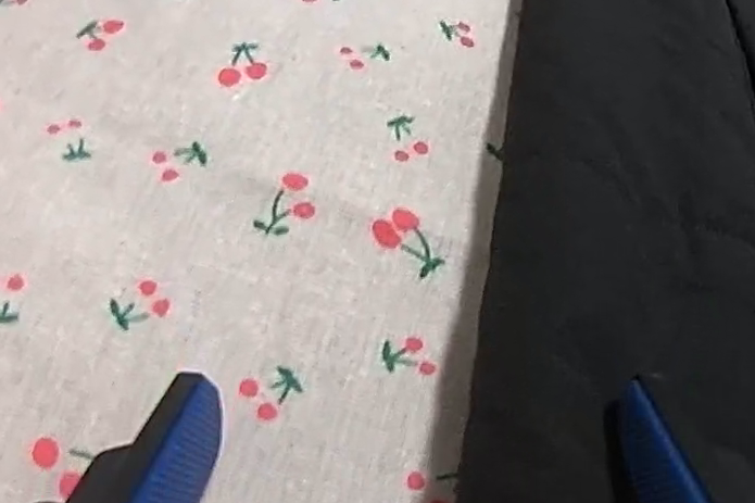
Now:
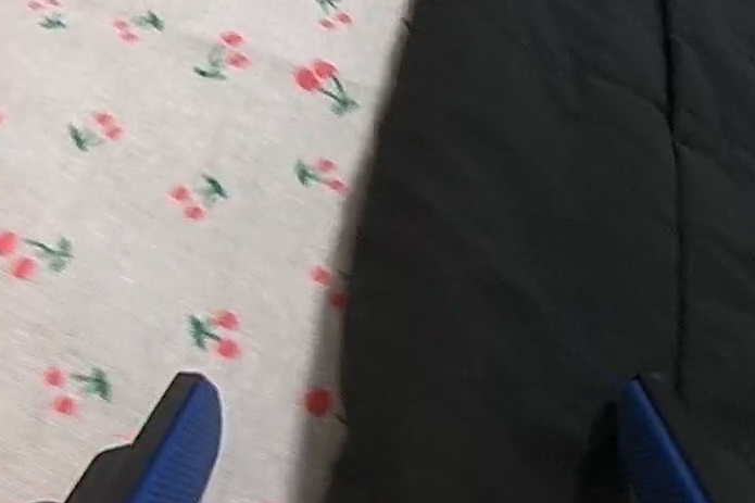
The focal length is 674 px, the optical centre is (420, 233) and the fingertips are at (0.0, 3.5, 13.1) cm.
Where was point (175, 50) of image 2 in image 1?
[224, 193]
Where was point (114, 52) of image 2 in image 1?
[152, 194]
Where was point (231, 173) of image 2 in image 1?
[306, 359]
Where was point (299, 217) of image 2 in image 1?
[387, 411]
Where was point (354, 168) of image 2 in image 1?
[446, 345]
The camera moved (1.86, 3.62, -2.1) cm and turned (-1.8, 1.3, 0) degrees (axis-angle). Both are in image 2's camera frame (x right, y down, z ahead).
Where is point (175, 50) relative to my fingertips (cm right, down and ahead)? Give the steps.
Same point in image 1: (224, 193)
Lens distortion: too large to triangulate
Estimated depth ~ 17.1 cm
Right of the camera ~ -6.7 cm
Down from the camera ~ -5.0 cm
Offset = (right, down, depth) - fingertips = (-6.7, -5.0, 17.1) - (0.0, 3.5, 13.1) = (-6.7, -8.5, 4.0) cm
Between the fingers? no
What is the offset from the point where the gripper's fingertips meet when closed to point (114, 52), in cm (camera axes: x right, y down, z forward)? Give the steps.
Same point in image 1: (152, 194)
Lens distortion: too large to triangulate
Estimated depth ~ 16.6 cm
Right of the camera ~ -8.4 cm
Down from the camera ~ -4.9 cm
Offset = (right, down, depth) - fingertips = (-8.4, -4.9, 16.6) - (0.0, 3.5, 13.1) = (-8.4, -8.4, 3.5) cm
Between the fingers? no
